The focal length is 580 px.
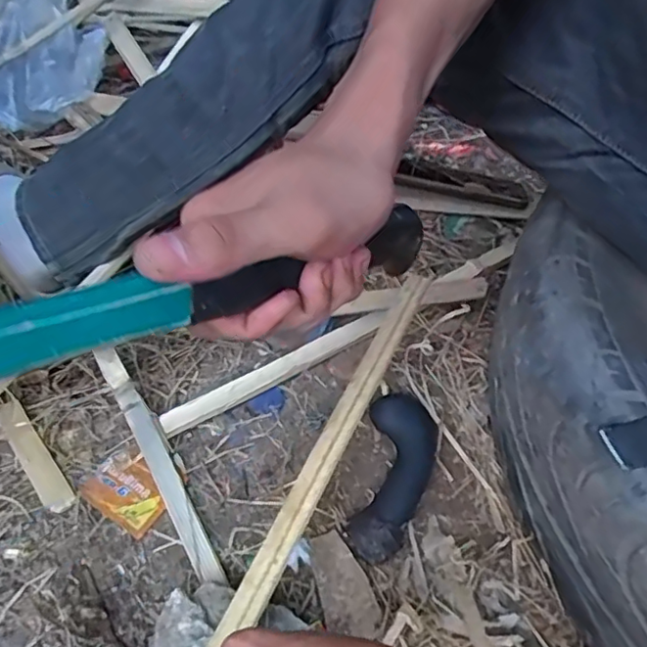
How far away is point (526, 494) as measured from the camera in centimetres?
41.8

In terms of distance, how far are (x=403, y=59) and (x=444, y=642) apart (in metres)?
0.363

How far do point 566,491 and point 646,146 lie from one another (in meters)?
0.212

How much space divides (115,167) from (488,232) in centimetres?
39.6

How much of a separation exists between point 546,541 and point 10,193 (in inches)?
22.53

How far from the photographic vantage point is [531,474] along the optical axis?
405 mm

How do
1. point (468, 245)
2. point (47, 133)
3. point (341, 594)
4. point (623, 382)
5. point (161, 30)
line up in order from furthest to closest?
1. point (161, 30)
2. point (47, 133)
3. point (468, 245)
4. point (341, 594)
5. point (623, 382)

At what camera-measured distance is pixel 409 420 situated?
49.9 cm

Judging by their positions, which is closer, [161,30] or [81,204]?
[81,204]

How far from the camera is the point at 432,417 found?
51.3 centimetres

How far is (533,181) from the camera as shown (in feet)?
2.384

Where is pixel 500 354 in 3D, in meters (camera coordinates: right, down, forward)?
(0.133, 0.023, 0.455)

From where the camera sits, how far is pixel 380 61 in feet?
0.839

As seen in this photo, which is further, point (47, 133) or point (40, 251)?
point (47, 133)

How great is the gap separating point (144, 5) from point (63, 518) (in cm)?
74.2

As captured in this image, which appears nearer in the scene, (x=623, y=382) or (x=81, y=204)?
(x=623, y=382)

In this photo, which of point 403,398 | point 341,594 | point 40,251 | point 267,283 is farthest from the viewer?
point 40,251

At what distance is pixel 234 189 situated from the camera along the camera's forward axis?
0.231 metres

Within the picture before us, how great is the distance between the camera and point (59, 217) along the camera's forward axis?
0.547 metres

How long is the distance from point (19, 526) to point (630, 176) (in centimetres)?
49.6

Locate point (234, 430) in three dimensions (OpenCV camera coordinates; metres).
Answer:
(-0.076, 0.090, 0.487)

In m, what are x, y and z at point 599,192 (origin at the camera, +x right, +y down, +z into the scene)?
(0.174, -0.084, 0.381)

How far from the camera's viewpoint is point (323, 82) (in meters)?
0.422
